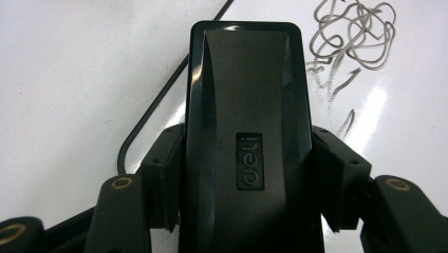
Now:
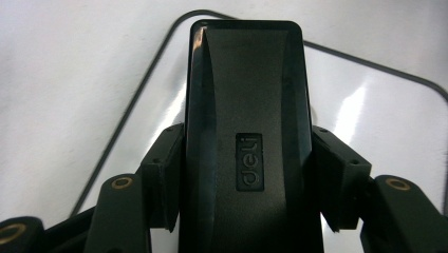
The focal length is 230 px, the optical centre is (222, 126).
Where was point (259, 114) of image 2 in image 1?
moved
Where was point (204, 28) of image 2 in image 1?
moved
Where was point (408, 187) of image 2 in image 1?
on the gripper
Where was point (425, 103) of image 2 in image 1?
out of view
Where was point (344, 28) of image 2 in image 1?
out of view
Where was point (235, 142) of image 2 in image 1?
moved
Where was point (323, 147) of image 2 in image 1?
on the gripper
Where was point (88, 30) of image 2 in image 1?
out of view
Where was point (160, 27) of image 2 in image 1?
out of view
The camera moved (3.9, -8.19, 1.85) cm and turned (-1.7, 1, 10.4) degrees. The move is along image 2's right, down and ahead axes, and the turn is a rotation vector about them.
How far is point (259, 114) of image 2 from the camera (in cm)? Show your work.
In image 1: it moved, so can't triangulate
Estimated depth ~ 7.9 cm
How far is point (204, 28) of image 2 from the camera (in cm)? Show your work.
In image 1: it moved, so can't triangulate
Estimated depth ~ 8.7 cm
